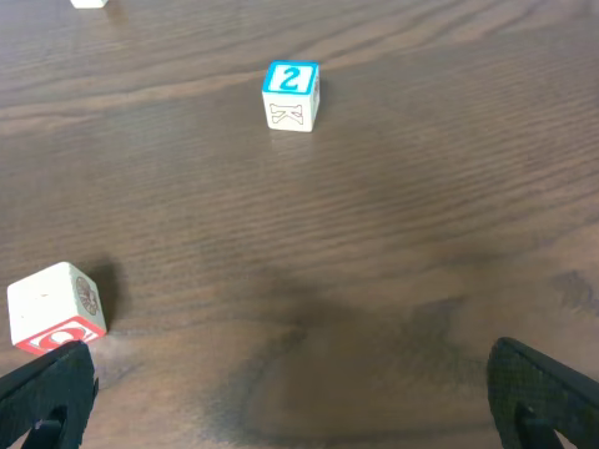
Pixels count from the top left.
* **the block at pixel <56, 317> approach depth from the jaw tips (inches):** 3
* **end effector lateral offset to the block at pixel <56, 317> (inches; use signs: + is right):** -4
